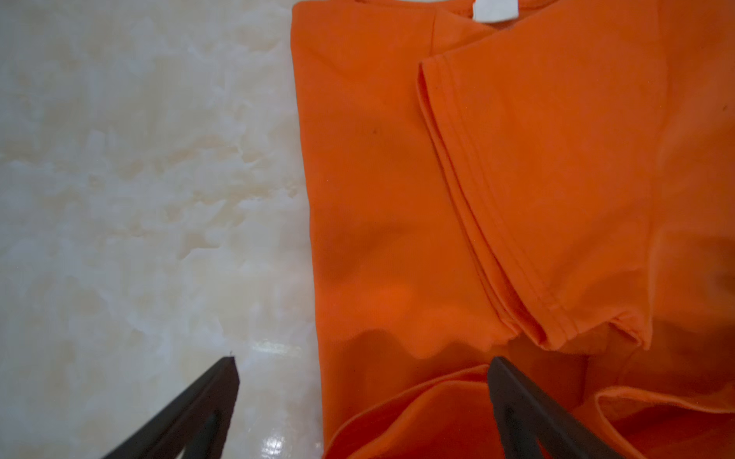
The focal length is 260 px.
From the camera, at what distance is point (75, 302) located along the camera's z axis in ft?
0.547

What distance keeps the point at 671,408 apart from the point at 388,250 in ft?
0.496

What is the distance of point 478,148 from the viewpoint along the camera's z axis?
14.1 cm

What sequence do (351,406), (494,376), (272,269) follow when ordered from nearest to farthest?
(494,376) → (351,406) → (272,269)

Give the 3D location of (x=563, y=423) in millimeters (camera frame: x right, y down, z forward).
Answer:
(49, 45, 67)

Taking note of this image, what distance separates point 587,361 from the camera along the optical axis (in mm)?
143

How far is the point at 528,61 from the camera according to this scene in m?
0.145

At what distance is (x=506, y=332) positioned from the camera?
5.48 inches

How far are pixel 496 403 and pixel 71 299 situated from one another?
0.248 m

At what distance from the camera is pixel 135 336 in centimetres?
16.3

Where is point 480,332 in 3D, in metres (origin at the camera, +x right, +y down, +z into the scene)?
(0.060, 0.051, 0.140)

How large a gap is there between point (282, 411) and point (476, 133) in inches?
7.31

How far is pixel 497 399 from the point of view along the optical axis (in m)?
0.092

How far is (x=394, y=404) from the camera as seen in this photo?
13.0 centimetres

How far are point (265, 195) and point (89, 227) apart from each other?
4.72 inches

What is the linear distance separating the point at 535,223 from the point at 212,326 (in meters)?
0.194

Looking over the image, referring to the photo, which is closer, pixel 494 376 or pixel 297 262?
pixel 494 376

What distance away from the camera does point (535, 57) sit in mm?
146

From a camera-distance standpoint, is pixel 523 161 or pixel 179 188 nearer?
pixel 523 161

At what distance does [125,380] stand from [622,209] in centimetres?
30.0

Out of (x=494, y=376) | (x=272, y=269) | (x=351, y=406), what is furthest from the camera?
(x=272, y=269)

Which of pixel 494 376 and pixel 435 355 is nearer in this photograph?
pixel 494 376

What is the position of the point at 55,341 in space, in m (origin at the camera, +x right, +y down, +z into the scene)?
(-0.200, 0.067, 0.166)
